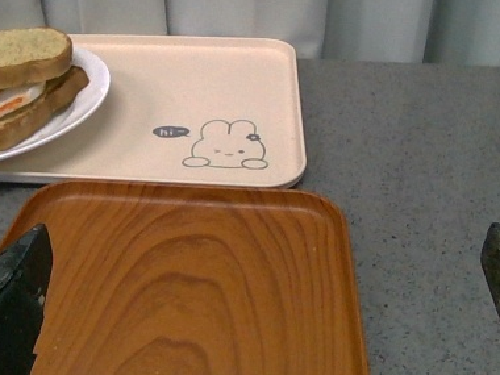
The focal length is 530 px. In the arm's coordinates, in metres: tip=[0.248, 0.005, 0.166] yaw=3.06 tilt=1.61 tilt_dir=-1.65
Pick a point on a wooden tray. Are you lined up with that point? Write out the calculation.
Wooden tray: at (203, 304)
Going straight down, the gripper lands: below the picture
Gap right in the picture ≈ -0.020 m
Gap up in the picture ≈ 0.147 m
Picture right, in the arm's axes = (cos(yaw), sin(yaw)) = (cos(3.06), sin(3.06)) = (-0.997, 0.082)
Picture up, in the arm's axes = (-sin(yaw), cos(yaw)) = (-0.082, -0.997)
Move = gap right × picture right + gap up × picture up = -0.020 × (-0.997, 0.082) + 0.147 × (-0.082, -0.997) = (0.008, -0.148) m
New position = tip + move = (0.248, 0.005) + (0.008, -0.148) = (0.256, -0.143) m
Distance to move = √(0.008² + (-0.148)²) = 0.148 m
Lined up (within 0.02 m)? 0.148 ≥ 0.02, so no
